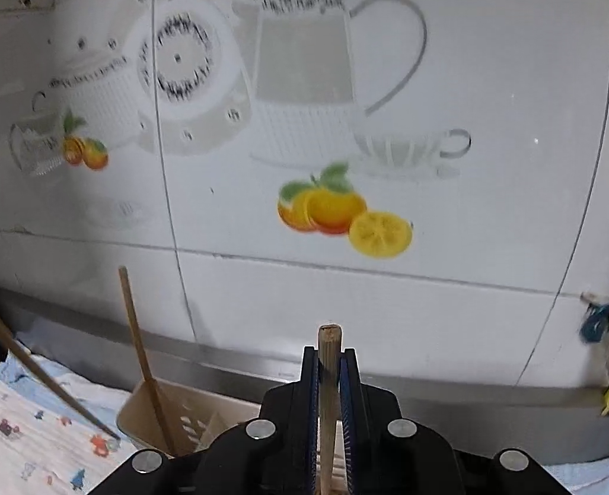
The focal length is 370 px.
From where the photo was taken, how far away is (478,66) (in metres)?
0.191

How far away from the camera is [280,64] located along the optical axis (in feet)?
0.727

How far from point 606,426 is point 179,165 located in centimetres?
50.7

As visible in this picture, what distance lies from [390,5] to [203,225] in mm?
218

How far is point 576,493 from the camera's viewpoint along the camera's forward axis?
256mm

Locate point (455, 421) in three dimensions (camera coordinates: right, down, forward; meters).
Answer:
(0.145, 0.167, 0.302)

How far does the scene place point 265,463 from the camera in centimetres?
7.0

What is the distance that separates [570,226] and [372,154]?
0.158 metres

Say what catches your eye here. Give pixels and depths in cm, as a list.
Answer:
- beige holder (183, 413): 28.7 cm

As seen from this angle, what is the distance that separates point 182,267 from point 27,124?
0.793ft

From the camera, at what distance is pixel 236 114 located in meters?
0.245

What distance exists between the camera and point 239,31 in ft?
0.708

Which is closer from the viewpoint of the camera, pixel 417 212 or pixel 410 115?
pixel 410 115

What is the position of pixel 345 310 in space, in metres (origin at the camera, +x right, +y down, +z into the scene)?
(0.034, 0.053, 0.301)

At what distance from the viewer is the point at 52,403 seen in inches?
15.34

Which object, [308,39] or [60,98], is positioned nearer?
[308,39]

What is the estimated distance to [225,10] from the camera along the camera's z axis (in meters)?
0.210

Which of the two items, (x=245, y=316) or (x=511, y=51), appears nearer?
(x=511, y=51)
